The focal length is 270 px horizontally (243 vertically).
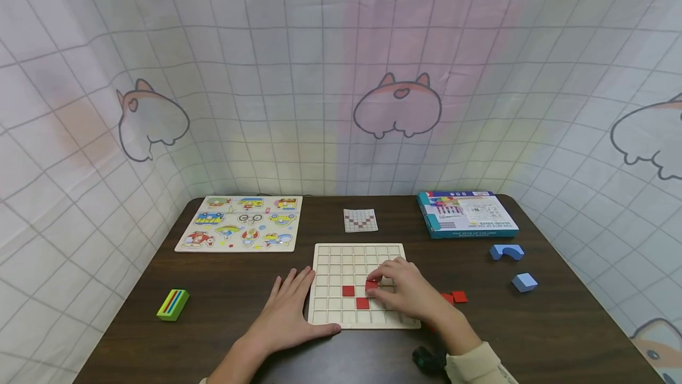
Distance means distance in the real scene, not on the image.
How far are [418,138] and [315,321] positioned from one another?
0.535 m

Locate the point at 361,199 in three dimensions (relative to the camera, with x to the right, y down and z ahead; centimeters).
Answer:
(6.2, 2.7, 85.2)

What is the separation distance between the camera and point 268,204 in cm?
80.5

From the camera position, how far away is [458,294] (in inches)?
22.69

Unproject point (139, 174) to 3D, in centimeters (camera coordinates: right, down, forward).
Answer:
(-44.2, -4.3, 57.9)

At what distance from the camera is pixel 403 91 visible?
612mm

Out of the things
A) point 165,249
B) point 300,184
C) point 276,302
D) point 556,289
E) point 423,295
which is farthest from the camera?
point 300,184

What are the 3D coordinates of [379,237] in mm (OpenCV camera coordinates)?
(101, 133, 710)

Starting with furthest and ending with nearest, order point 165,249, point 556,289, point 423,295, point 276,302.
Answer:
point 165,249 → point 556,289 → point 276,302 → point 423,295

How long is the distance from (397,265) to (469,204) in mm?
358

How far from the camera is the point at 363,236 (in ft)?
2.341

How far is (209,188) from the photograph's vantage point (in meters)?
0.837

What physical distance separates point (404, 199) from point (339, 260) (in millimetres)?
336

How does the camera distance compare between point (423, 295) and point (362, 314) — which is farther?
point (362, 314)

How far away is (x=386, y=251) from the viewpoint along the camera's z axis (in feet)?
2.191

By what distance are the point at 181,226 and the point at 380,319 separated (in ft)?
1.927

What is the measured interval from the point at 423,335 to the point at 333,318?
0.589ft

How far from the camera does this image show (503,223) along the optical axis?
0.706 meters

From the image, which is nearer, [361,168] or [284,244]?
[284,244]

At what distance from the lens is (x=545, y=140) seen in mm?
708

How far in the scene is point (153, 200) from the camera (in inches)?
24.87

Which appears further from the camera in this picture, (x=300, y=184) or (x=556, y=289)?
(x=300, y=184)

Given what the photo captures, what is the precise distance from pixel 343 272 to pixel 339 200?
0.288 meters
